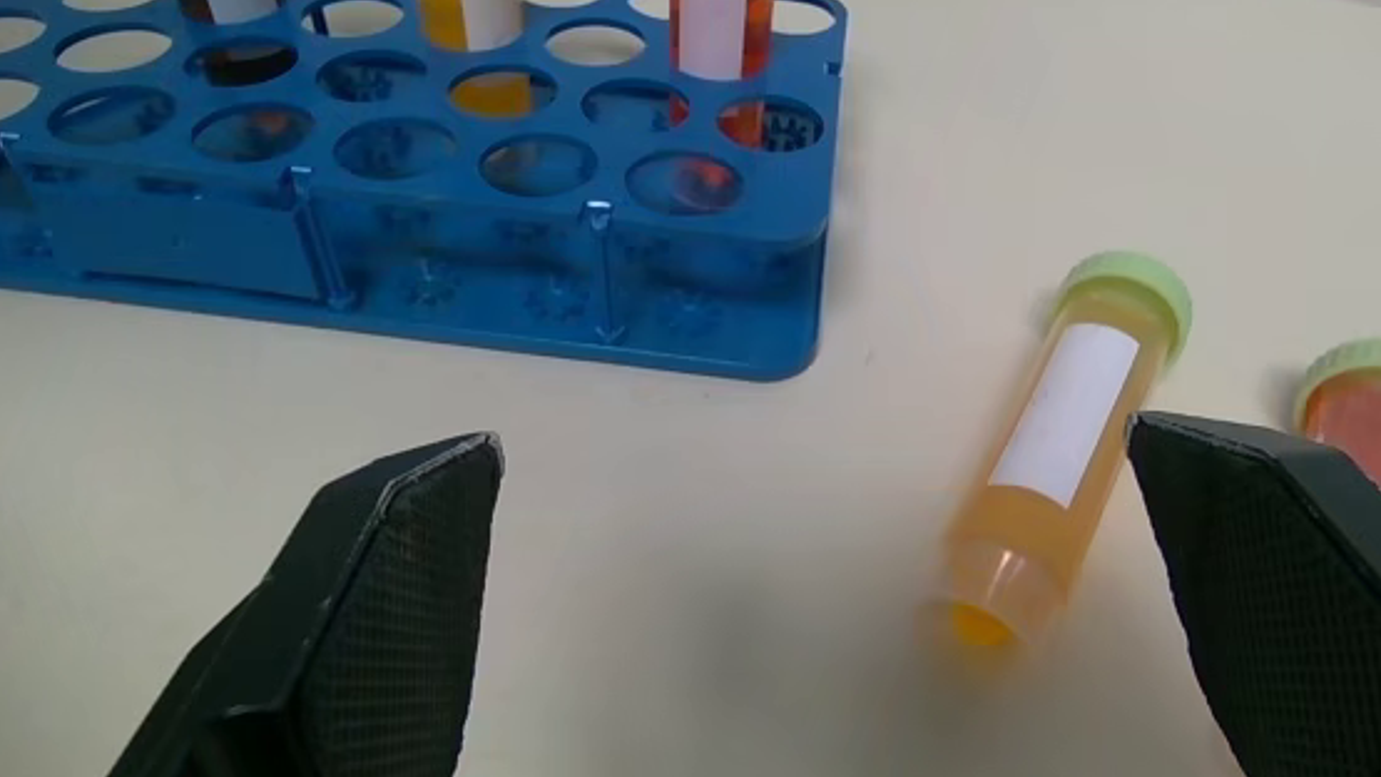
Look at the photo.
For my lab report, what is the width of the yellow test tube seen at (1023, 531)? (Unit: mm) 26
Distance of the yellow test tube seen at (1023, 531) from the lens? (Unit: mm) 201
